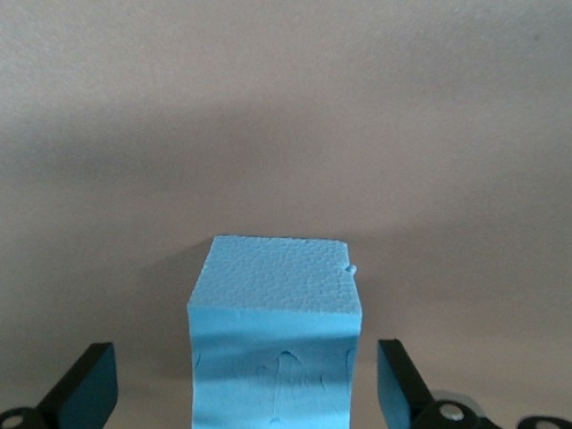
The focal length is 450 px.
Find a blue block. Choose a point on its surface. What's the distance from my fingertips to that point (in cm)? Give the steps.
Where the fingertips would meet: at (247, 350), depth ≈ 16.4 cm
Blue block: at (275, 306), depth ≈ 14.4 cm
Ahead = object depth − fingertip depth = 14.4 − 16.4 = -2.0 cm
Right of the fingertips ≈ 1.0 cm
Down from the fingertips ≈ -2.1 cm
Total distance = √(ahead² + right² + down²) = √((-2.0)² + 1.0² + (-2.1)²) = 3.1 cm
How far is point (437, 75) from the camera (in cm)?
17.6
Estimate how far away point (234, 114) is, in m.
0.185
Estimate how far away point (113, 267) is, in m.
0.210
